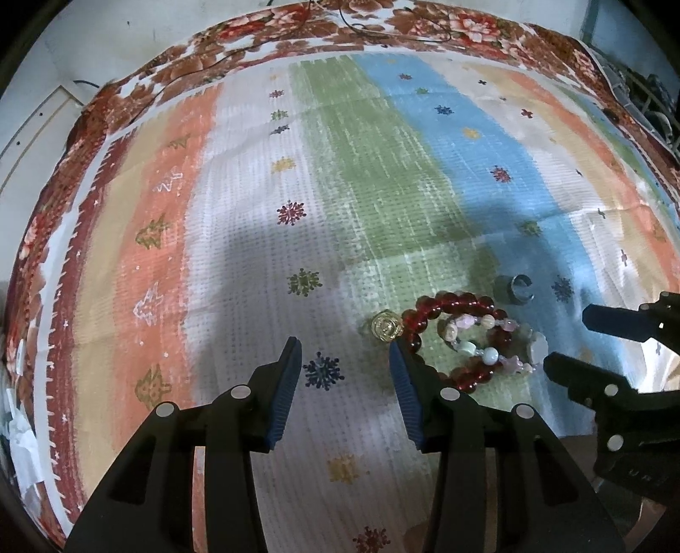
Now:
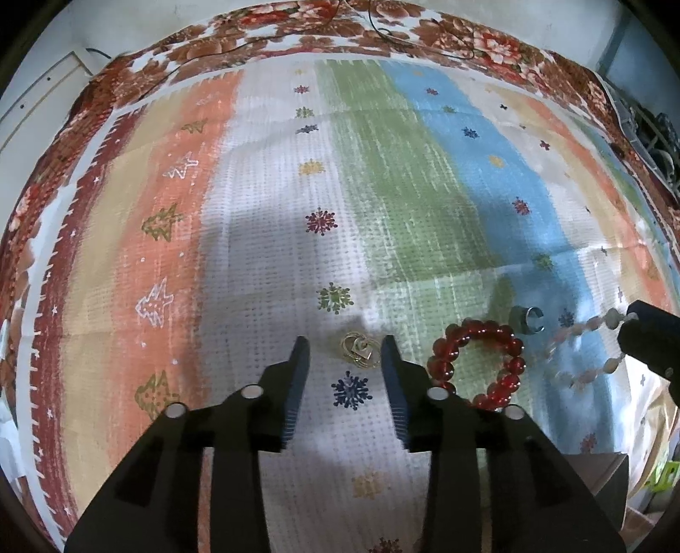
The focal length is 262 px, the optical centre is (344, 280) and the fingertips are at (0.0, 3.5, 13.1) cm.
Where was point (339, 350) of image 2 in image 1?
[309, 331]
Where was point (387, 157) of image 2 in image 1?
[356, 144]
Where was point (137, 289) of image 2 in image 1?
[134, 294]
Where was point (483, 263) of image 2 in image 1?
[459, 235]
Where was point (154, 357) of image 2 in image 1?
[150, 354]
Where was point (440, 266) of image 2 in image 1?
[411, 242]
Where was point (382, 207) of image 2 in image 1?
[349, 192]
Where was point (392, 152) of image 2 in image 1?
[361, 138]
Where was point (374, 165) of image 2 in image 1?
[343, 153]
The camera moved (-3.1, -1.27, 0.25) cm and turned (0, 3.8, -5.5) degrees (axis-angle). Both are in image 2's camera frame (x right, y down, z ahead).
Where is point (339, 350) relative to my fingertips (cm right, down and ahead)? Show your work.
Same point in image 1: (309, 331)
Lens distortion: small
Corrected for the turn = (309, 331) rotated by (0, -3.8, 5.5) degrees = (286, 327)
Parallax in x = 286 - 339 = -53 px
Pixels from centre = 286 - 344 = -58 px
Depth = (focal length * move right - pixels from centre * move ahead) / parallax = (262 * (-3.1) - (-58) * 0.25) / (-53) = (-812.2 - (-14.5)) / (-53) = -797.7 / (-53) = 15.1 cm
Right of the camera: about -0.3 cm
Down from the camera: about 4.2 cm
Offset = (right, down, depth) - fingertips = (-0.3, 4.2, 15.1) - (0.0, 3.5, 13.1) = (-0.3, 0.7, 2.0) cm
Between the fingers? no
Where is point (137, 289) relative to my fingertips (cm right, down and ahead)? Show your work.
Same point in image 1: (134, 294)
Lens distortion: too large to triangulate
Depth: about 15.4 cm
Right of the camera: about -15.9 cm
Down from the camera: about 0.7 cm
Offset = (right, down, depth) - fingertips = (-15.9, 0.7, 15.4) - (0.0, 3.5, 13.1) = (-15.9, -2.8, 2.3) cm
Between the fingers? no
